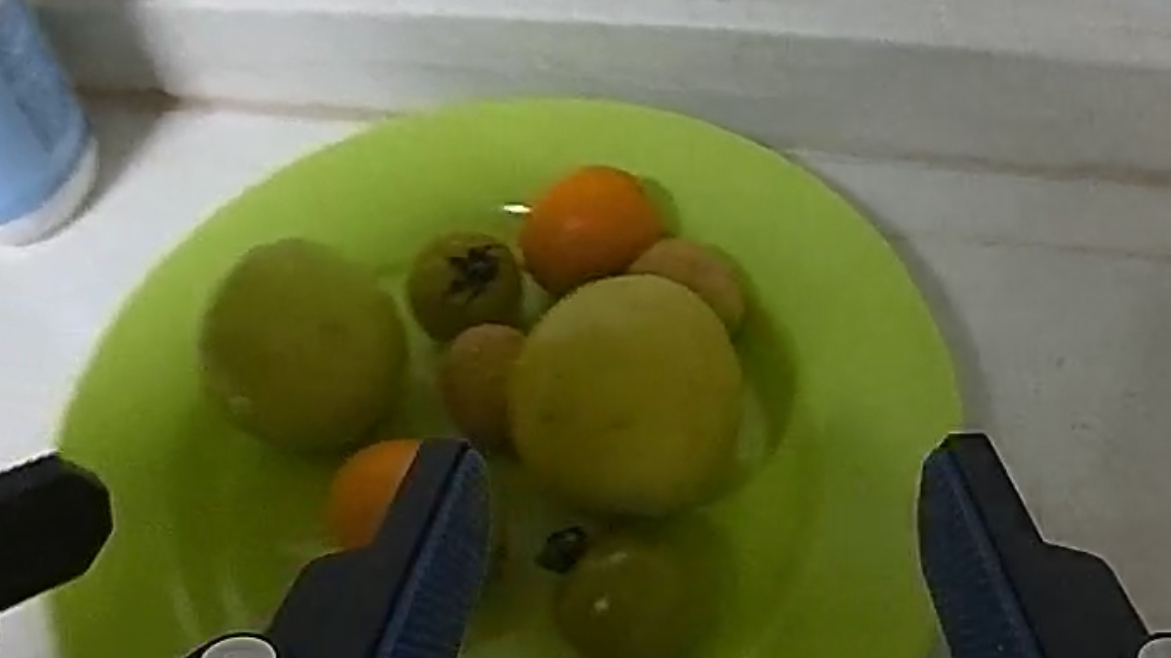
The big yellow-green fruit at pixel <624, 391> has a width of 0.047 metres.
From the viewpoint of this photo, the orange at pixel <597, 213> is 0.258 metres away.
